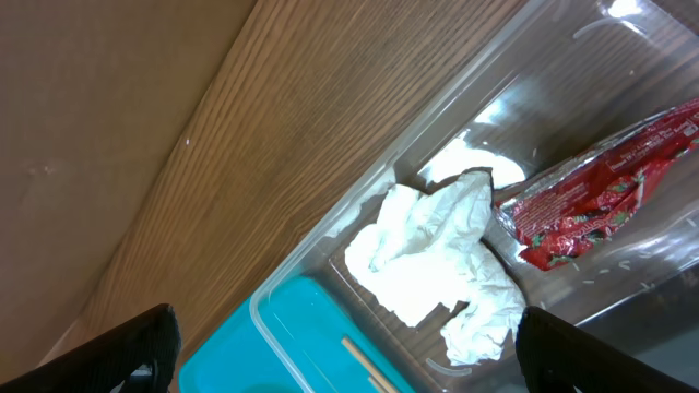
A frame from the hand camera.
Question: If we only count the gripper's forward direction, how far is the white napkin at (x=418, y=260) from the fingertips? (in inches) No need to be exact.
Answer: Still 6 in.

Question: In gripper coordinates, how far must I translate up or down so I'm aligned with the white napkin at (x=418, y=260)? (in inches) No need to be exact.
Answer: It's 3 in down.

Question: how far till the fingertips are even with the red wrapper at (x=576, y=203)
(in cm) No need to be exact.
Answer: Around 12 cm forward.

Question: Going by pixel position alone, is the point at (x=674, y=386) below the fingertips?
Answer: Yes.

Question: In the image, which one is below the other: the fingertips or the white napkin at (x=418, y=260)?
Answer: The fingertips appear below the white napkin at (x=418, y=260) in the image.

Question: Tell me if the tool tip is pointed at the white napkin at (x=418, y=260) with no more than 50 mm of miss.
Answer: no

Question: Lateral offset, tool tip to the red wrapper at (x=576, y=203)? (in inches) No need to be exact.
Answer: My estimate is 5 in right.

